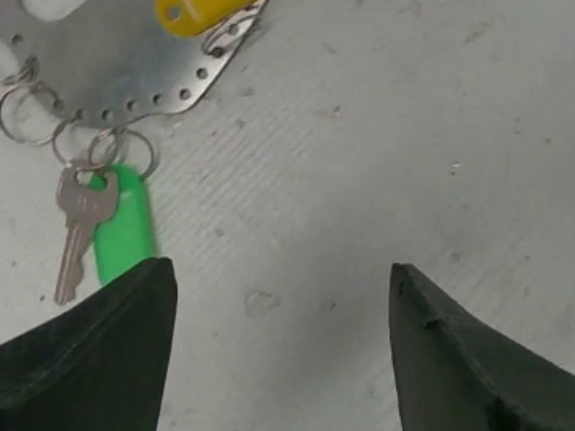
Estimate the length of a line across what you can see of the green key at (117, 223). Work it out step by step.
Real size ~ 2.0 cm
Endpoints: (98, 226), (151, 218)
Size in pixels = sqrt((151 - 98)**2 + (226 - 218)**2) = 54 px
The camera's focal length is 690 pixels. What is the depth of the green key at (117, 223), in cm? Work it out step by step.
Distance = focal length * real size / size in pixels = 690 * 2.0 / 54 = 25.6 cm
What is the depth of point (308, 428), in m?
0.244
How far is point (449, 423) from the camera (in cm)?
8.7
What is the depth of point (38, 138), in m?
0.251
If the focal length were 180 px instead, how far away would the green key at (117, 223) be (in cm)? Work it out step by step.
Distance = focal length * real size / size in pixels = 180 * 2.0 / 54 = 6.7 cm
